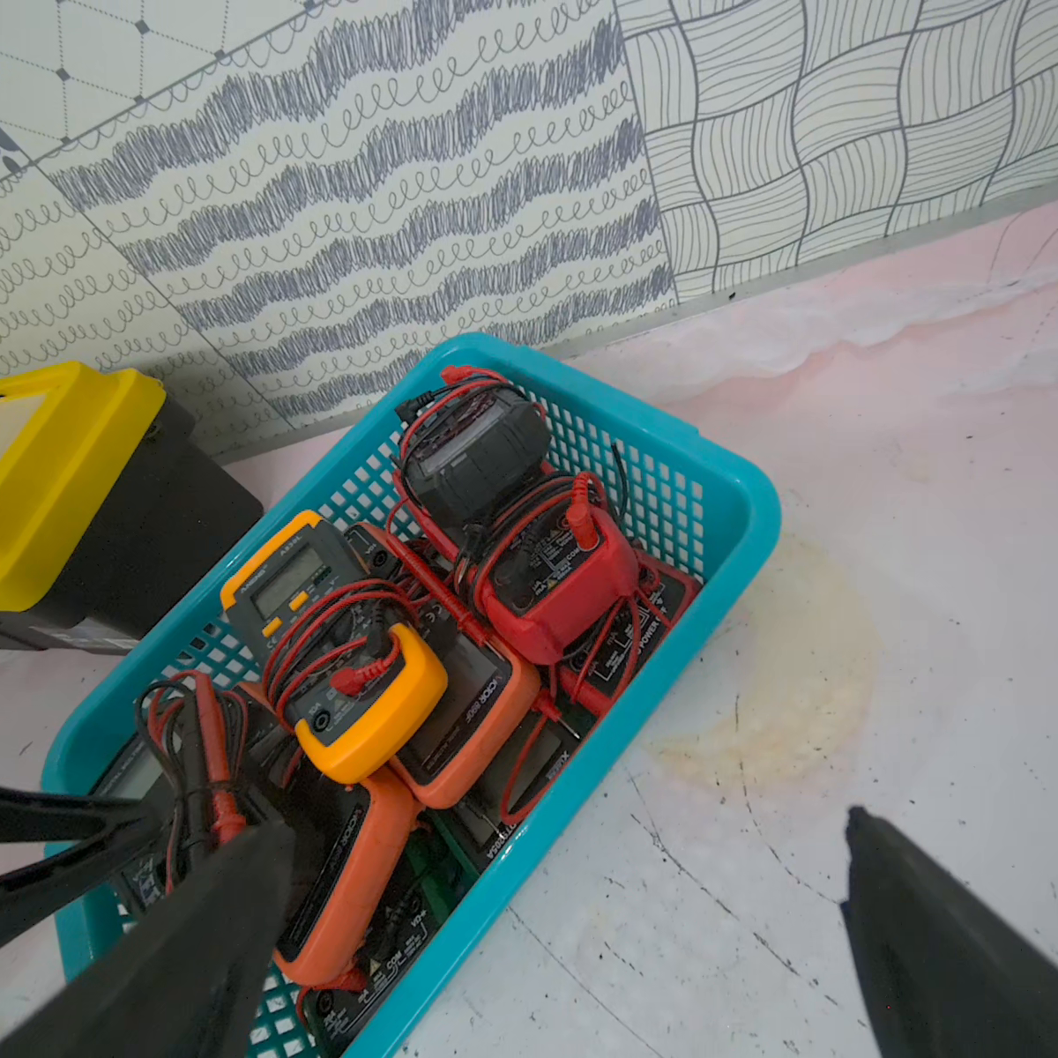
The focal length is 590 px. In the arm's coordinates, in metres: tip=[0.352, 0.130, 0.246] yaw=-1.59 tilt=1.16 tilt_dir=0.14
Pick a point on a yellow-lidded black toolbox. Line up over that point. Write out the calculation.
Yellow-lidded black toolbox: pixel (18, 512)
Going straight down, the gripper lands at: (730, 959)
Error right in the picture ≈ -0.378 m
Error up in the picture ≈ 0.206 m
Picture right, in the arm's axes = (cos(yaw), sin(yaw)) = (cos(-1.59), sin(-1.59)) = (-0.019, -1.000)
Picture up, in the arm's axes = (-sin(yaw), cos(yaw)) = (1.000, -0.019)
Move = error right × picture right + error up × picture up = -0.378 × (-0.019, -1.000) + 0.206 × (1.000, -0.019) = (0.213, 0.374) m
Target = tip + move = (0.352, 0.130) + (0.213, 0.374) = (0.565, 0.504) m
Distance to move = √(0.213² + 0.374²) = 0.430 m
Lined up before the move (within 0.02 m)? 0.430 ≥ 0.02, so no
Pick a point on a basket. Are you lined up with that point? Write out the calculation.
Basket: pixel (699, 509)
Going straight down, the gripper lands at: (730, 959)
Error right in the picture ≈ 0.023 m (as if seen from straight overhead; perspective puts the point's pixel left of the landing spot)
Error up in the picture ≈ 0.169 m
Picture right, in the arm's axes = (cos(yaw), sin(yaw)) = (cos(-1.59), sin(-1.59)) = (-0.019, -1.000)
Picture up, in the arm's axes = (-sin(yaw), cos(yaw)) = (1.000, -0.019)
Move = error right × picture right + error up × picture up = 0.023 × (-0.019, -1.000) + 0.169 × (1.000, -0.019) = (0.169, -0.026) m
Target = tip + move = (0.352, 0.130) + (0.169, -0.026) = (0.521, 0.104) m
Distance to move = √(0.169² + (-0.026)²) = 0.171 m
Lined up (within 0.02 m)? 0.171 ≥ 0.02, so no
